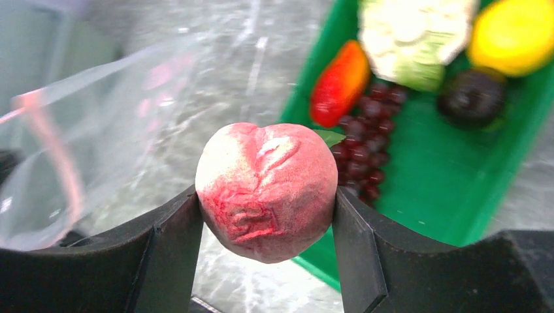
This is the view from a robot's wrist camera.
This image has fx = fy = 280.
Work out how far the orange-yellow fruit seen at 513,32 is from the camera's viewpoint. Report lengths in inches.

About 10.4 in.

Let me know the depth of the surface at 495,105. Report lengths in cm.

Close to 27.0 cm.

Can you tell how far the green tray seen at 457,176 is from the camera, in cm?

That's 32.6 cm.

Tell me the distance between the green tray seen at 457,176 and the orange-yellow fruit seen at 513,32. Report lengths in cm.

Somewhere around 15.4 cm.

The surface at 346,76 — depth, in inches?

That's 13.5 in.

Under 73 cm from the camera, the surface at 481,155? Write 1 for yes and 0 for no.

1

